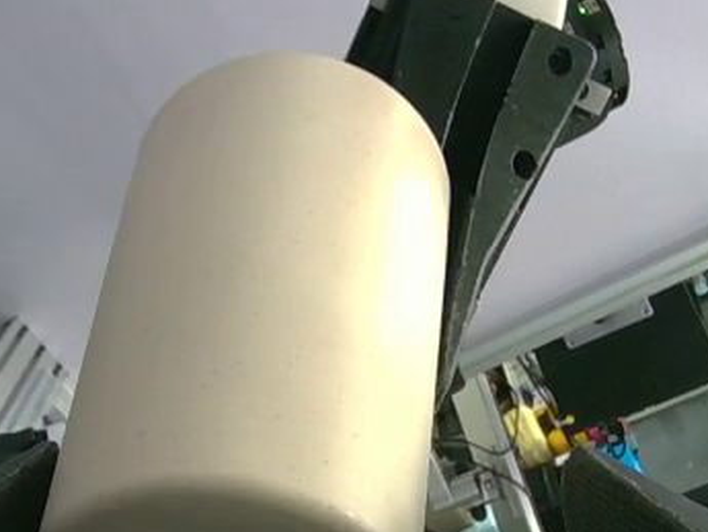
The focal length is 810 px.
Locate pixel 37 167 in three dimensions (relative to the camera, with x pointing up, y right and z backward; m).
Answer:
(0.098, -0.318, -0.811)

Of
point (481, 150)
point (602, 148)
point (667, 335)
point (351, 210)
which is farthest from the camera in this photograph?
point (667, 335)

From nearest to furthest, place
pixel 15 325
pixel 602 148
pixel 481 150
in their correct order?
pixel 481 150 → pixel 602 148 → pixel 15 325

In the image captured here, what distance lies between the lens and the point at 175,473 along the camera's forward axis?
108 mm

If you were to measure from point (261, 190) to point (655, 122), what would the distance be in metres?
0.748

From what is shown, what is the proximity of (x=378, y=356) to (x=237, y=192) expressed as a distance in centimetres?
3.6

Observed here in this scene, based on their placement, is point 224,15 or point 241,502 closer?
point 241,502

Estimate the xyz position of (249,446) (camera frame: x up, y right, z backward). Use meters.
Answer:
(-0.025, -0.015, -0.111)

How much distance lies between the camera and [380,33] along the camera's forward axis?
24.8 centimetres

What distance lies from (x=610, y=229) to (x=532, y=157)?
661 mm

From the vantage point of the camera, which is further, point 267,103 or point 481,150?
point 481,150

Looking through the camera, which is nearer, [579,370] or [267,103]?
[267,103]

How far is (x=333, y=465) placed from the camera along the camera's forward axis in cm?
11.3

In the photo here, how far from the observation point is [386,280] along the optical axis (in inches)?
5.31

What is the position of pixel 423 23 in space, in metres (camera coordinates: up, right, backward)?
(0.068, 0.019, -0.236)

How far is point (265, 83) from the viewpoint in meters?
0.156

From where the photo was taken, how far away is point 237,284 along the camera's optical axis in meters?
0.124

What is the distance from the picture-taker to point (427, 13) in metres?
0.236

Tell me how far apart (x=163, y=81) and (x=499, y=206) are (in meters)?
0.613

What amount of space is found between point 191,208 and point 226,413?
0.039 metres

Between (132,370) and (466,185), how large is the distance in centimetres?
13.1

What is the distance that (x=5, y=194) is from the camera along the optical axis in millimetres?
822

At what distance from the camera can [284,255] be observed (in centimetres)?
12.7
